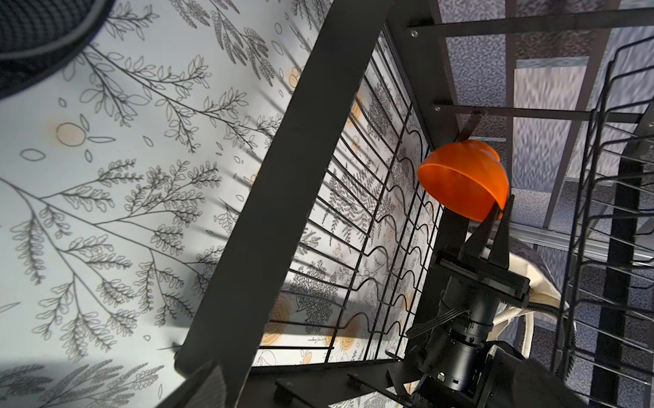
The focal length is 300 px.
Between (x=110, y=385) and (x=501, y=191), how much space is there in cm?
33.2

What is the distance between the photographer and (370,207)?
0.35 meters

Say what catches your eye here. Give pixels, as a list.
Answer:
- orange bowl (462, 184)

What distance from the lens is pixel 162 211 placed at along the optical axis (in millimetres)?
171

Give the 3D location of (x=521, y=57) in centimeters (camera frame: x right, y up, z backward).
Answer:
(23.7, 16.7, -33.6)

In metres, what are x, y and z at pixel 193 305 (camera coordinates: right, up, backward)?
(-0.079, -0.058, -0.194)

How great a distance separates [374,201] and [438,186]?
88 mm

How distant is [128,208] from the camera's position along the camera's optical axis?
158 millimetres

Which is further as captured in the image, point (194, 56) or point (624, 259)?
point (624, 259)

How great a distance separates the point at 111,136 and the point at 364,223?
24.4 centimetres

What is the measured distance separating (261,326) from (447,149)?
0.25 metres

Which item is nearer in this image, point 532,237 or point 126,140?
point 126,140

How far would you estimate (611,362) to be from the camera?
20.5 centimetres

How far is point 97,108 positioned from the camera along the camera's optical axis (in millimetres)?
142

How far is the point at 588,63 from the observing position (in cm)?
30.5

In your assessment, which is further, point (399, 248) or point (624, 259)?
point (399, 248)

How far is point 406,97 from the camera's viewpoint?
36.6 cm

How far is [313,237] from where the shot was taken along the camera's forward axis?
0.27 meters
